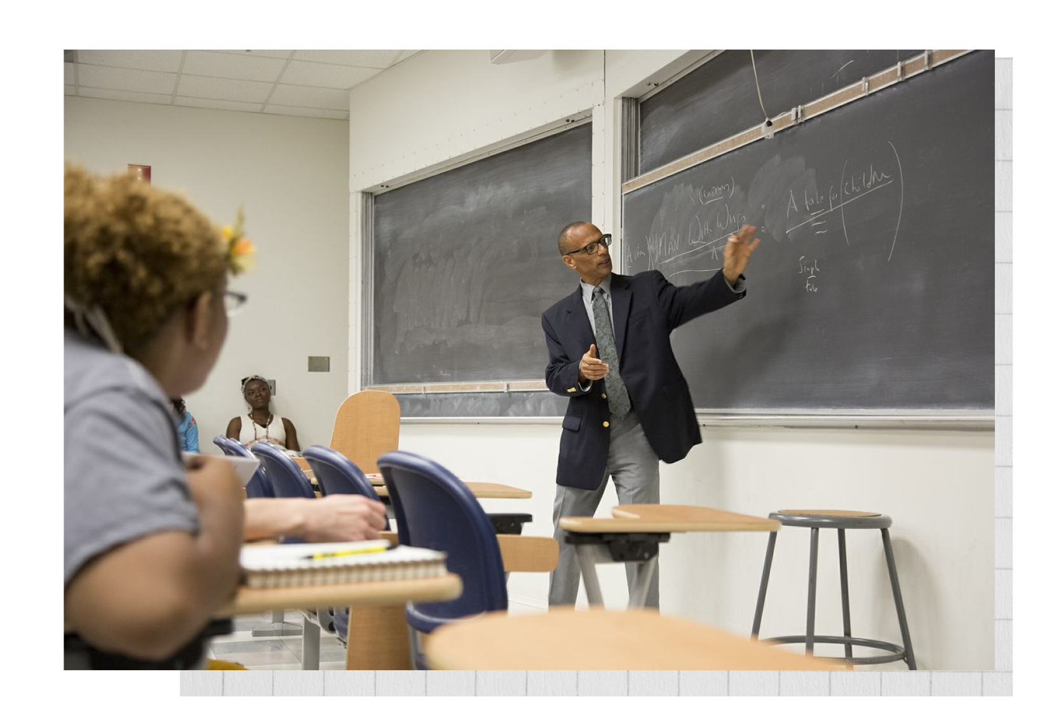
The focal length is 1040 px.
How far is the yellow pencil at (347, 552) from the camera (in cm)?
131.2
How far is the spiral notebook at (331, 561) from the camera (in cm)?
120.1
